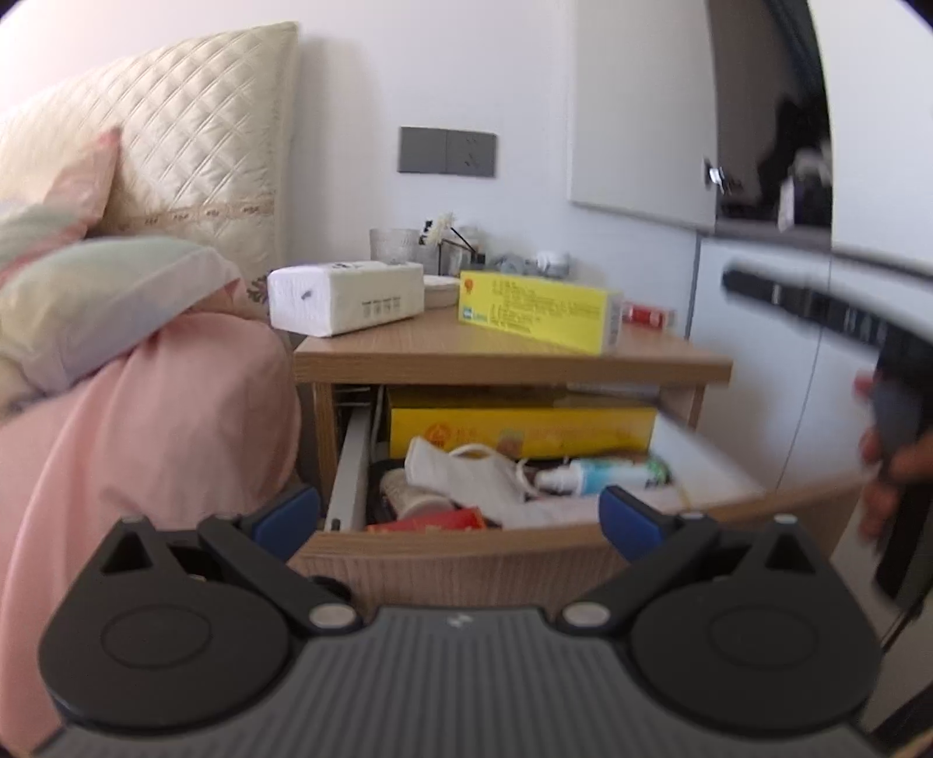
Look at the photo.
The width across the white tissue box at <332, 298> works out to 5.8 cm.
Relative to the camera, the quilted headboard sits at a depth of 45.2 cm.
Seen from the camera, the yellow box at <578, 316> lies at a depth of 34.3 cm.
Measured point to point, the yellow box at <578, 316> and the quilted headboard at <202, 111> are 60.2 cm apart.
